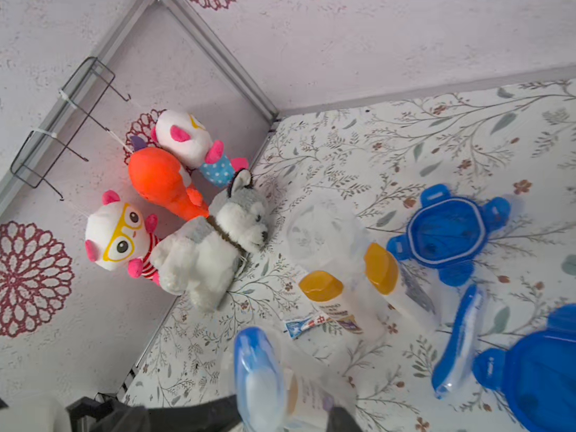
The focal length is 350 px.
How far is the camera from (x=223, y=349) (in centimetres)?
56.3

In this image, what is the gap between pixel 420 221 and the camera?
1.534 feet

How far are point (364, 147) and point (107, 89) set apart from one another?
48.9 cm

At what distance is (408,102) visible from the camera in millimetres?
595

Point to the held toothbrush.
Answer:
(254, 393)

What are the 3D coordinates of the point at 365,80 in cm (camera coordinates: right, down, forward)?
(13.1, -22.4, 66.4)

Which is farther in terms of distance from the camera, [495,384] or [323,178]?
[323,178]

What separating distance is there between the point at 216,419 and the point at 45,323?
24.87 inches

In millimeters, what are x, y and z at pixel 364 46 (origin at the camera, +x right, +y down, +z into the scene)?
(118, -255, 604)

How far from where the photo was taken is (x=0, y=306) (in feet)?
1.919

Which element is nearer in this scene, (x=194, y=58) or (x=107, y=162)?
(x=107, y=162)

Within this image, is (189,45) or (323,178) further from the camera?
(189,45)

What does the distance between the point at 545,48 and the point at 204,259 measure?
1.738 feet

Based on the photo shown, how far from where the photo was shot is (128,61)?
679 mm

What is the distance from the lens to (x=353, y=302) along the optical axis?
374mm

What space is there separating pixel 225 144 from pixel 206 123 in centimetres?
6.5

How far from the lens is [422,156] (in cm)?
52.4

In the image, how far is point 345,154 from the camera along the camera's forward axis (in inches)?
24.71
